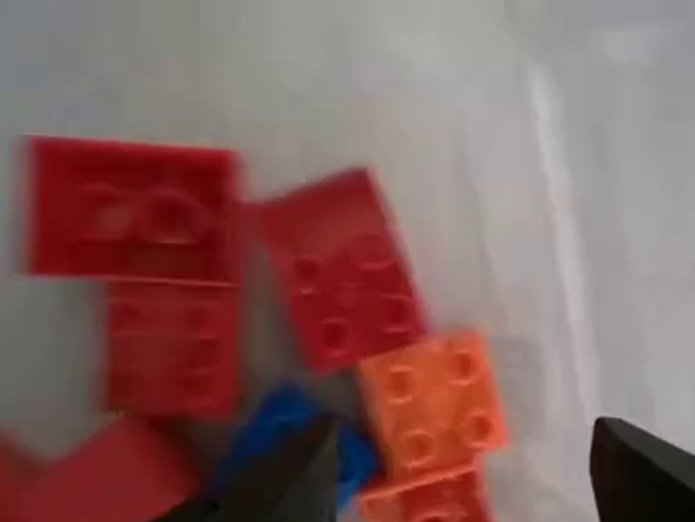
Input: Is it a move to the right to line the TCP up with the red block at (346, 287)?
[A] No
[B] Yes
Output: A
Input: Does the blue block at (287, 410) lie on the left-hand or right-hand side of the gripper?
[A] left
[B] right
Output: A
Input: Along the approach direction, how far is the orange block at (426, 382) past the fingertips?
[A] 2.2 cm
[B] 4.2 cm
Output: B
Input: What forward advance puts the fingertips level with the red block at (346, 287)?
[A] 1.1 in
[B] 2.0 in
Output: B
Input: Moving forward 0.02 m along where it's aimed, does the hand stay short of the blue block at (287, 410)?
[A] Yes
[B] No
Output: A
